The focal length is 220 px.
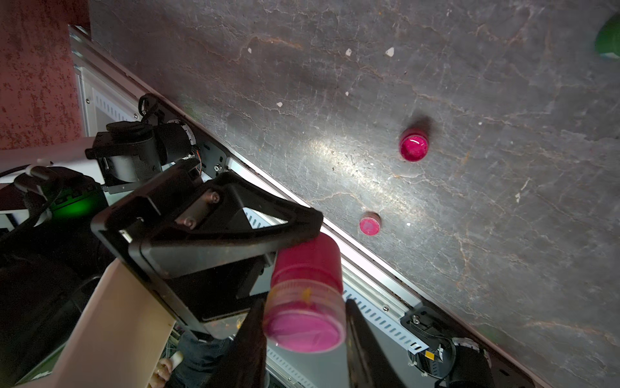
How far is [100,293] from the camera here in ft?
0.332

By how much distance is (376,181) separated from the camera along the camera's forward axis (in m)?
0.317

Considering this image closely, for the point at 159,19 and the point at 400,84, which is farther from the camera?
the point at 159,19

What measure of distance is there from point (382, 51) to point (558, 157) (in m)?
0.216

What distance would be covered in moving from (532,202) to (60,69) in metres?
0.846

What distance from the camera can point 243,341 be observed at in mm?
72

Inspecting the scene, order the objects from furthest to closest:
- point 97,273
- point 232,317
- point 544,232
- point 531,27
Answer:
point 544,232
point 531,27
point 97,273
point 232,317

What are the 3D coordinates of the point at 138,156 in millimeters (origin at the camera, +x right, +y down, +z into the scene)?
(-234, -43, 304)

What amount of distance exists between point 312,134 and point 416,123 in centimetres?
14.0

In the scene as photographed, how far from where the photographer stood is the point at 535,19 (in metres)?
0.199

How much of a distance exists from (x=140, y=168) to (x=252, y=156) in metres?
0.162

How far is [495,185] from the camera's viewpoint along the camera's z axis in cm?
26.2

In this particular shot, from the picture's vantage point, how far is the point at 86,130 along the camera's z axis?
0.549 meters

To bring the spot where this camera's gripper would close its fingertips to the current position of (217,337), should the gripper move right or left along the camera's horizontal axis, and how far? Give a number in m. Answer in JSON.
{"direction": "left", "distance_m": 0.054}

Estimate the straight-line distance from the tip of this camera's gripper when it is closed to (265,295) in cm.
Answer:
3.6

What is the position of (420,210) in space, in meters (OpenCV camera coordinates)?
(0.163, 0.027, 0.309)

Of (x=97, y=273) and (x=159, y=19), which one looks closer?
(x=97, y=273)

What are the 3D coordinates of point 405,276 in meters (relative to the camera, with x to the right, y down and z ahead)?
(0.166, 0.134, 0.361)

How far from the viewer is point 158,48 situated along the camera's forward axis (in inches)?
14.60

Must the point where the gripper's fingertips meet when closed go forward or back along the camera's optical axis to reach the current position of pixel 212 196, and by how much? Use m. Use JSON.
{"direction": "forward", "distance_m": 0.034}

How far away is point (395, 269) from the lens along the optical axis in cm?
36.4

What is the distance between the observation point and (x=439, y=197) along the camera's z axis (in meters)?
0.292

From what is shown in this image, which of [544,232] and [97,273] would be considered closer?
[97,273]

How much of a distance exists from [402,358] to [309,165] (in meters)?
0.411

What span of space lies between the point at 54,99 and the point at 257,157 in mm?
495

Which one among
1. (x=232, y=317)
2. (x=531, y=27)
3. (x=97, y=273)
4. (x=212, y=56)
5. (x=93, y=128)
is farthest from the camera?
(x=93, y=128)

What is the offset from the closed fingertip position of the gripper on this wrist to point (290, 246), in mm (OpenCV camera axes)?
(-8, -26, 7)
